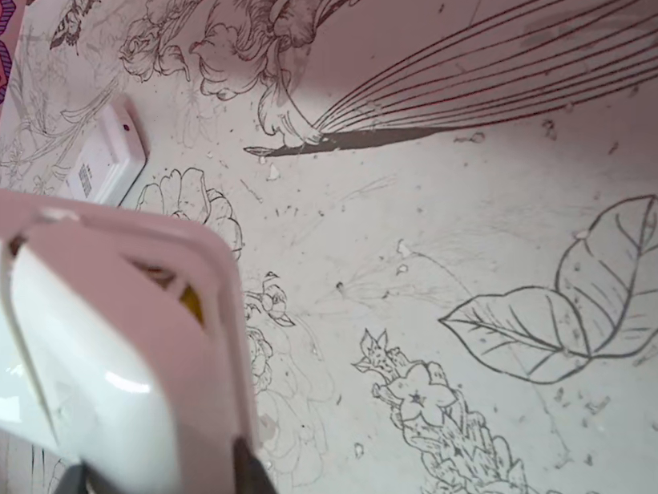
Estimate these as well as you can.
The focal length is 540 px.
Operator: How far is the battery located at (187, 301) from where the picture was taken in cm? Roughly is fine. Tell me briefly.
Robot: Roughly 8 cm from the viewpoint.
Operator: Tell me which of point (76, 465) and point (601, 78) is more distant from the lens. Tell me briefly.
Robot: Point (601, 78) sits farther back.
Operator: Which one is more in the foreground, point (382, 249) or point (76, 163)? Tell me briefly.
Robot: Point (382, 249).
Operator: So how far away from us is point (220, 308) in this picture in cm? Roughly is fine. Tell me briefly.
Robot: Approximately 8 cm.
